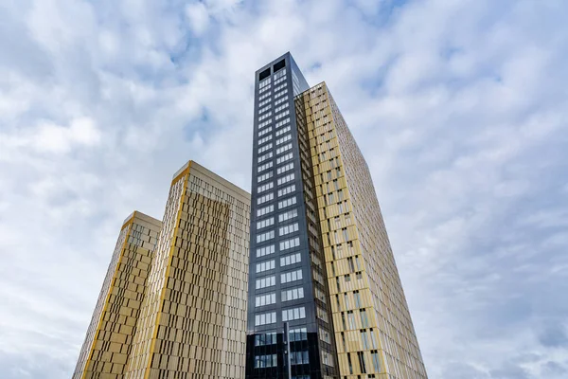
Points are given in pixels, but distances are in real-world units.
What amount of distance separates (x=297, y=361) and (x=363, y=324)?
44.6 feet

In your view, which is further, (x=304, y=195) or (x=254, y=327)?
(x=304, y=195)

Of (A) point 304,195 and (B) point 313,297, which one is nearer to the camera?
(B) point 313,297

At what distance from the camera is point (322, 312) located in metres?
61.2

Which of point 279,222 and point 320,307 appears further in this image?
point 279,222

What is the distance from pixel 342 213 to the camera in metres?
74.2

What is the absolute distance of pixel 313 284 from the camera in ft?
204

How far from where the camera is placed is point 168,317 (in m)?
77.7

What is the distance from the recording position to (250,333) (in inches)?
2484

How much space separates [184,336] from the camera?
7862 centimetres

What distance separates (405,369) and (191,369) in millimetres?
48191

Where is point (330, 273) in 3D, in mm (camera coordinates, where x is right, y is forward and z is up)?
(9905, 68250, -17709)

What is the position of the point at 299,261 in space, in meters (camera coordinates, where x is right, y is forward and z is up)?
(3.17, 65.56, -14.70)

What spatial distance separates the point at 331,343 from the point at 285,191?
34.3 metres

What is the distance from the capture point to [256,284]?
225ft

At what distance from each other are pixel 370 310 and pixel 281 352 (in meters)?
18.1

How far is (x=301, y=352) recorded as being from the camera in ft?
185

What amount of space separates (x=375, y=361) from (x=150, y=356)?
47.8 m

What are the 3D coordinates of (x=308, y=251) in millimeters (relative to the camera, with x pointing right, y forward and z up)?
(4930, 65938, -12662)

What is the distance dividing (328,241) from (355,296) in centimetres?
1378

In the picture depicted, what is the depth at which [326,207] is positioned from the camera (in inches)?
3054
